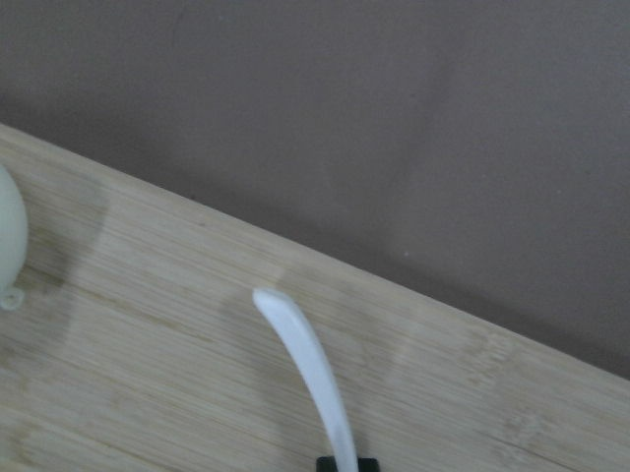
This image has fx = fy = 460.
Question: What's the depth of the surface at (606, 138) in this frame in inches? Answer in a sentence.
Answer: In camera coordinates, the surface at (606, 138) has a depth of 7.8 in.

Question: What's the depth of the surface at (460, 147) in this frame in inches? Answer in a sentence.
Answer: In camera coordinates, the surface at (460, 147) has a depth of 7.8 in.

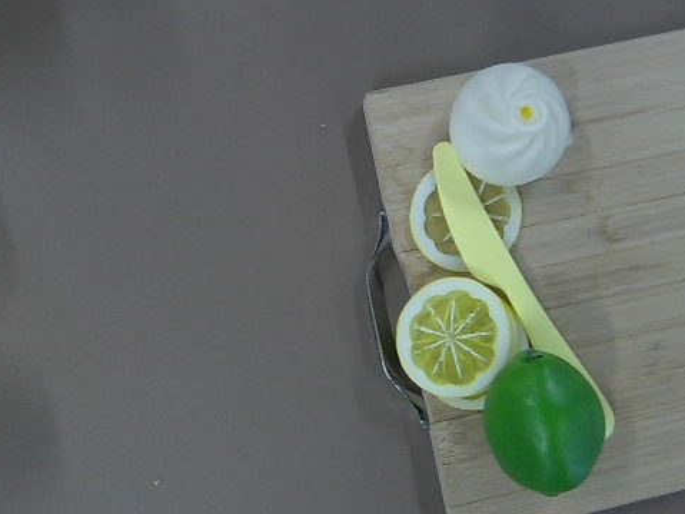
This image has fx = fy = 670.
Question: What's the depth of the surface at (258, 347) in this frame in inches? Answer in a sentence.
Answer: In camera coordinates, the surface at (258, 347) has a depth of 14.2 in.

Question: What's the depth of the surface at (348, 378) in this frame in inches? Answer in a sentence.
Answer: In camera coordinates, the surface at (348, 378) has a depth of 14.2 in.

